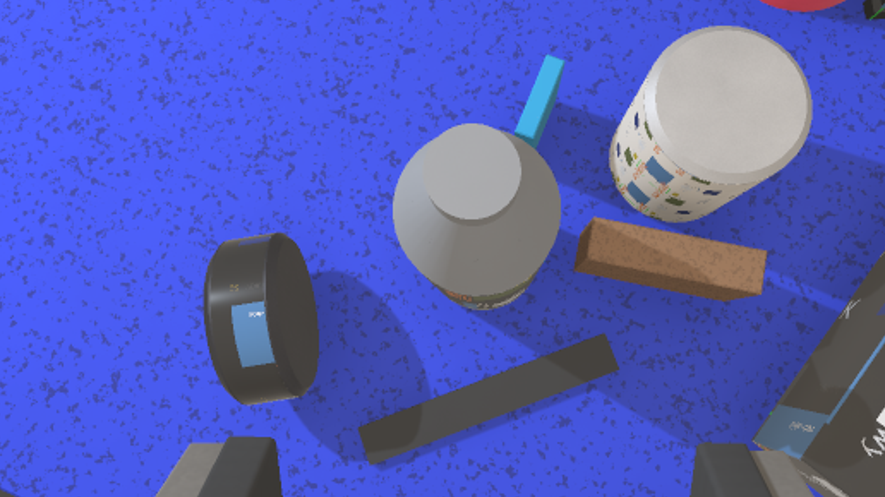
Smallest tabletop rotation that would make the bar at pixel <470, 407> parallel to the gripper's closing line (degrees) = 21
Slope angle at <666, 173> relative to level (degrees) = 90
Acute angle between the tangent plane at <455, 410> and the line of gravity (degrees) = 90
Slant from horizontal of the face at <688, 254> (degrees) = 0
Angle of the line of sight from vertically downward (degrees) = 8
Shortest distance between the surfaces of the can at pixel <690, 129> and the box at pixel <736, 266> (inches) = 0.6
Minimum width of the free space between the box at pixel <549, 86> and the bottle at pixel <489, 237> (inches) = 0.9
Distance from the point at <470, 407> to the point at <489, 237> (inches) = 7.2
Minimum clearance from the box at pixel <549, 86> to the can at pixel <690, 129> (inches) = 1.6
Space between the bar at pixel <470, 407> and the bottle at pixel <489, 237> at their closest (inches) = 1.3
